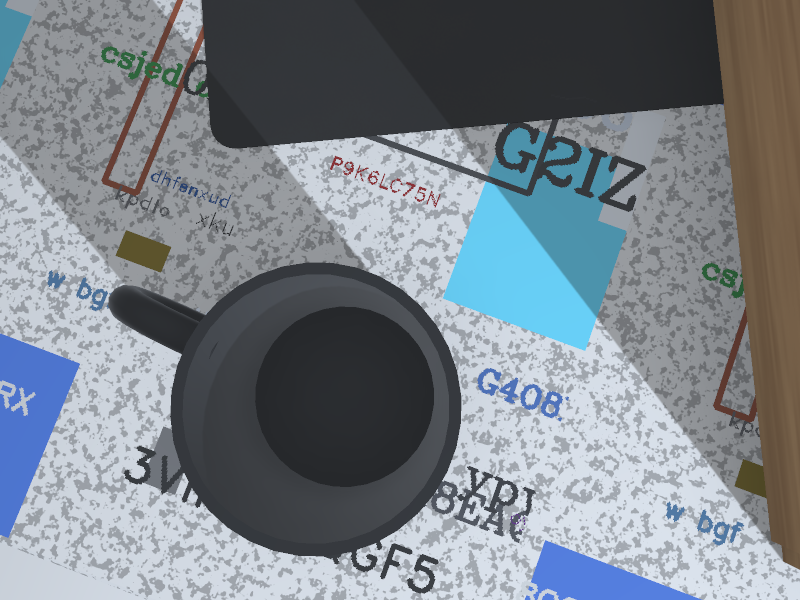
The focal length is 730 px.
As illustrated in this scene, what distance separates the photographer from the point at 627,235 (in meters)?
0.277

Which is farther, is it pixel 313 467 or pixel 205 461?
pixel 313 467

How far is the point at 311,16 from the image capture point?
28.6 centimetres

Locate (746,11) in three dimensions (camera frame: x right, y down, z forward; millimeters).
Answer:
(123, -102, 260)

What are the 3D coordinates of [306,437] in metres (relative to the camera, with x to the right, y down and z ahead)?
(-0.034, 0.050, 0.266)

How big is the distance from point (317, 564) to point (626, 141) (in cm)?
19.6

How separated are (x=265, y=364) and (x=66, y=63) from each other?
0.141 m

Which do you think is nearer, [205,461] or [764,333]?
[205,461]

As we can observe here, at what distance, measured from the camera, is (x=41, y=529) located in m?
0.267

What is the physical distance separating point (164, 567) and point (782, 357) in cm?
22.9

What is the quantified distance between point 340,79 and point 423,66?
3.2 centimetres

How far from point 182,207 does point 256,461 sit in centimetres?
10.4

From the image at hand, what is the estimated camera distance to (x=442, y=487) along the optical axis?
0.880ft

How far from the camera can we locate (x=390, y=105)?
28.2cm

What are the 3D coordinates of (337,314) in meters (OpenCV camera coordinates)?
(-0.023, 0.005, 0.271)

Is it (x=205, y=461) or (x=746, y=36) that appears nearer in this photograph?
(x=205, y=461)

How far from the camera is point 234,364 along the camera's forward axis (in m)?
0.227

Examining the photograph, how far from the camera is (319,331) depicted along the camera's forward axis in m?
0.270

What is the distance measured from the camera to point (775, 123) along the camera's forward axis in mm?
245

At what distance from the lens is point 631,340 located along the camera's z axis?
0.273m

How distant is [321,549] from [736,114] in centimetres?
21.5
